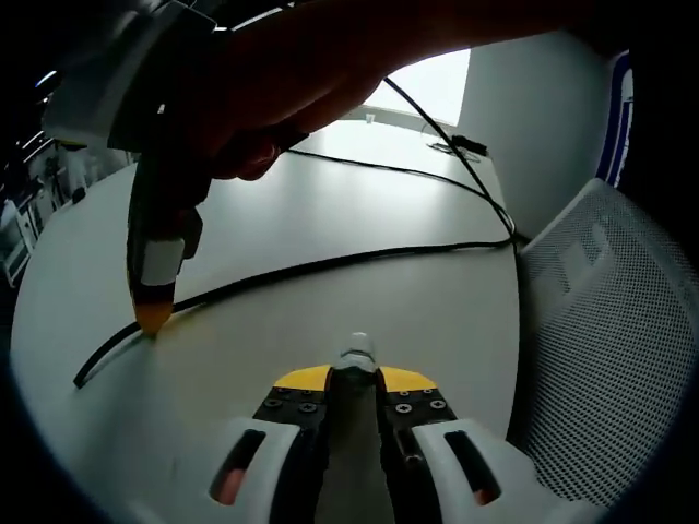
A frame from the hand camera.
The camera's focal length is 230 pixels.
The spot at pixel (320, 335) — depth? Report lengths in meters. 0.141
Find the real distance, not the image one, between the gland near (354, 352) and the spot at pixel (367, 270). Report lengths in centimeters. 8.8
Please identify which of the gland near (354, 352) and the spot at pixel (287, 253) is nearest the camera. gland near (354, 352)
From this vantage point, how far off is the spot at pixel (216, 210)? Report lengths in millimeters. 254
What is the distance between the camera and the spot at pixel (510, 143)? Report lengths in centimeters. 158.8
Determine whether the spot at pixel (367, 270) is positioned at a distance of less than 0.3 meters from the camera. Yes
